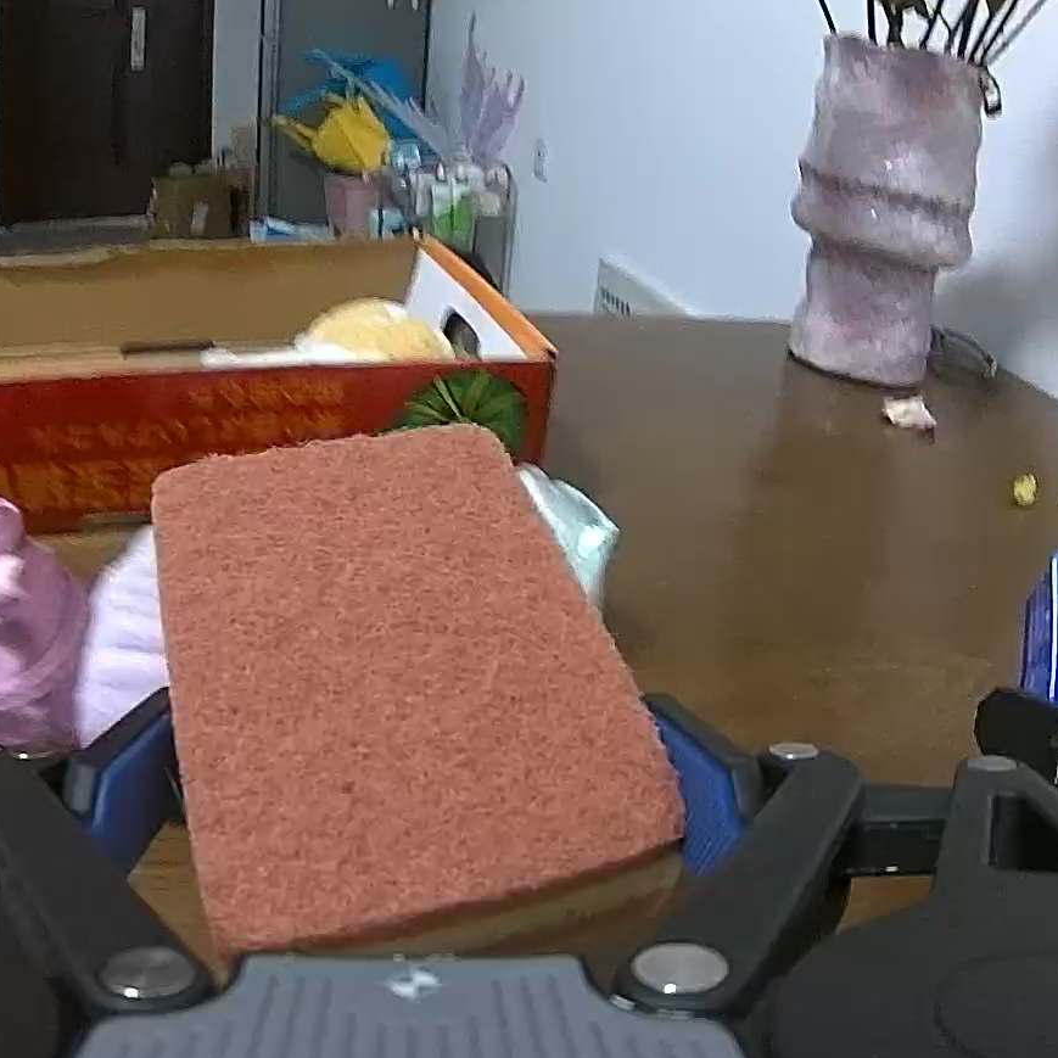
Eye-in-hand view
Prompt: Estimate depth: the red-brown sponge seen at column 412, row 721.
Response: 12.4cm.

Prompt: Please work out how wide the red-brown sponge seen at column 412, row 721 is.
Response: 6.6cm.

